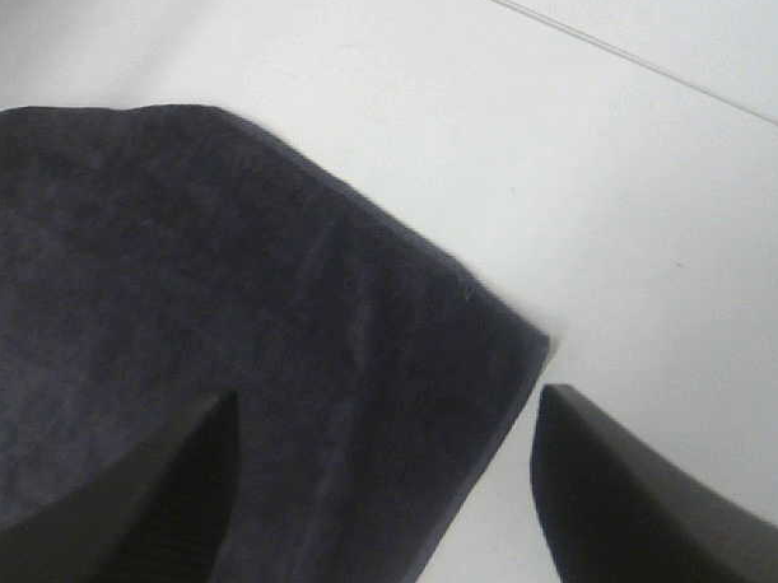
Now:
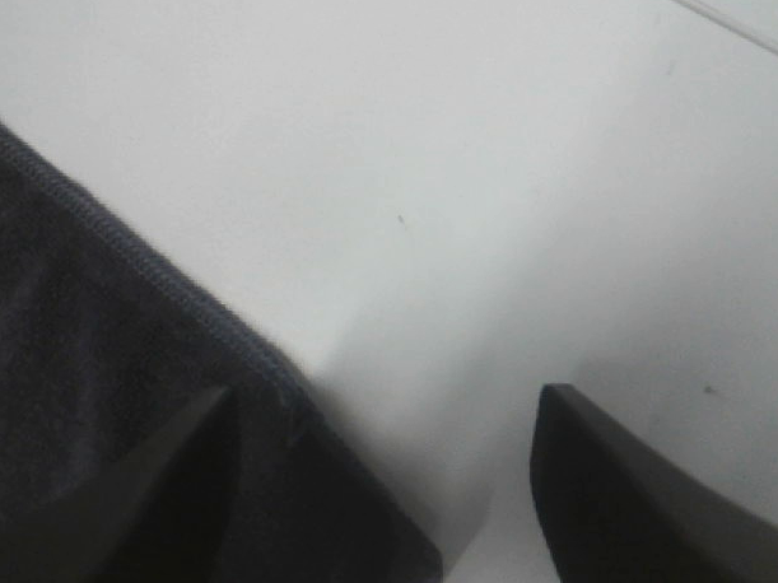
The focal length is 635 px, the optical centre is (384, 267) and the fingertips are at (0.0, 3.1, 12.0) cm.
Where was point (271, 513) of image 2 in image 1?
[459, 334]
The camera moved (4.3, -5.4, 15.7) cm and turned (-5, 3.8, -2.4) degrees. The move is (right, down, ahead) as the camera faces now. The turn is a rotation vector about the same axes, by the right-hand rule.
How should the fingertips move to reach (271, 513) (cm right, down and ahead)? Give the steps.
Same point in image 1: (459, 334)
Lens distortion: small
Corrected for the turn = (459, 334) rotated by (5, -3.8, 2.4) degrees = (415, 280)
Disparity in y = 280 − 513 = -233 px
Pixels from centre = 280 − 267 = 13 px
Depth = (focal length × move down − pixels from centre × move ahead) / disparity = (635 × (-5.4) − 13 × 15.7) / (-233) = (-3429 − 204.1) / (-233) = -3633.1 / (-233) = 15.6 cm
Right of the camera = (x − centre x) × depth / focal length = (271 − 384) × 15.6 / 635 = -2.8 cm
Down from the camera = (y − centre y) × depth / focal length = (513 − 267) × 15.6 / 635 = 6.0 cm
From the fingertips = (right, down, depth) − fingertips = (-2.8, 6.0, 15.6) − (0.0, 3.1, 12.0) = (-2.8, 2.9, 3.6) cm
Is that point where the fingertips would close? no
